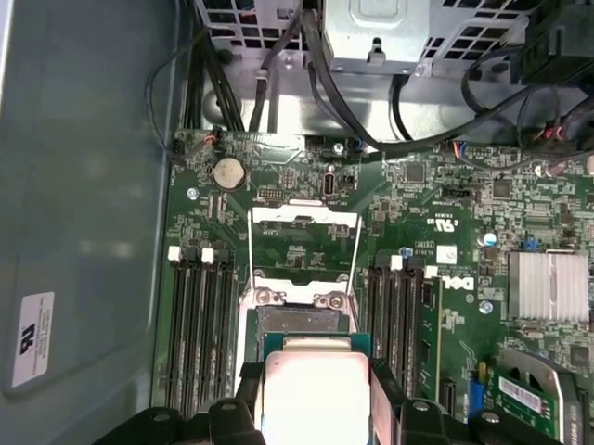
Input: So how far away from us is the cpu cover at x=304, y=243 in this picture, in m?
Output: 0.241 m
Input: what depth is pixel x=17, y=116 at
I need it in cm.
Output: 11.1 cm
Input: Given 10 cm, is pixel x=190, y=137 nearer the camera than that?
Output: No
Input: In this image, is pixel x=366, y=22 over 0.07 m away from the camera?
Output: Yes
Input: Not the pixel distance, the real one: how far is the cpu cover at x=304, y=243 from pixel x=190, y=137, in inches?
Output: 4.1 in
